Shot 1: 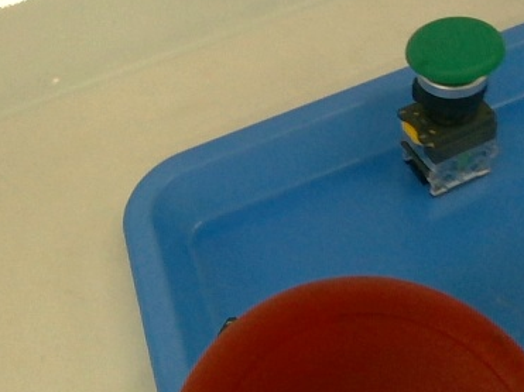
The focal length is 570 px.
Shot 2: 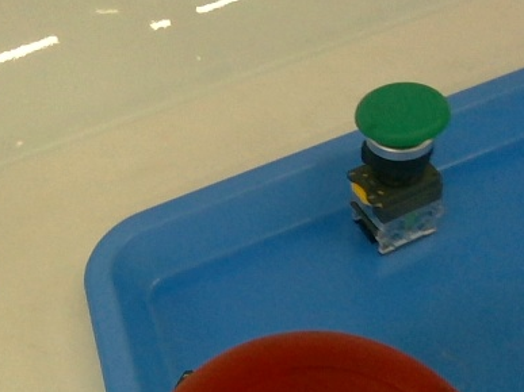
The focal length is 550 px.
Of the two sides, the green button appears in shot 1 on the right.
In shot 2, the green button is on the right.
